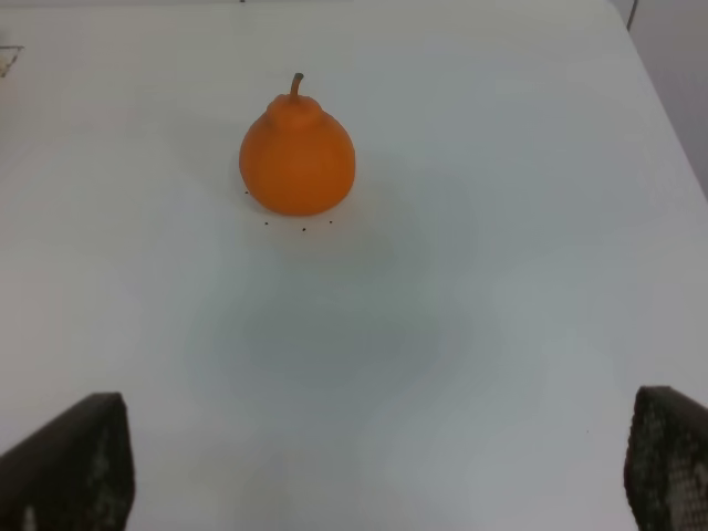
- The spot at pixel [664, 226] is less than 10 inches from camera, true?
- no
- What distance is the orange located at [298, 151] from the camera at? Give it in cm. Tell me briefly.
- The depth of the orange located at [298, 151] is 44.4 centimeters.
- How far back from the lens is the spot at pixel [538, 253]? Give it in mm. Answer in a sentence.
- The spot at pixel [538, 253] has a depth from the camera of 469 millimeters.
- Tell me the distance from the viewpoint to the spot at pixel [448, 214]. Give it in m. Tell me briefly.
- The spot at pixel [448, 214] sits 0.493 meters from the camera.
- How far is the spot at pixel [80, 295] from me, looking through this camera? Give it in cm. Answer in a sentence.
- Along the camera's viewing axis, the spot at pixel [80, 295] is 43.5 centimeters out.
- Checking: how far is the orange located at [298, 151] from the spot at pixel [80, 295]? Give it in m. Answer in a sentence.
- A string stretched from the orange located at [298, 151] to the spot at pixel [80, 295] would measure 0.168 meters.
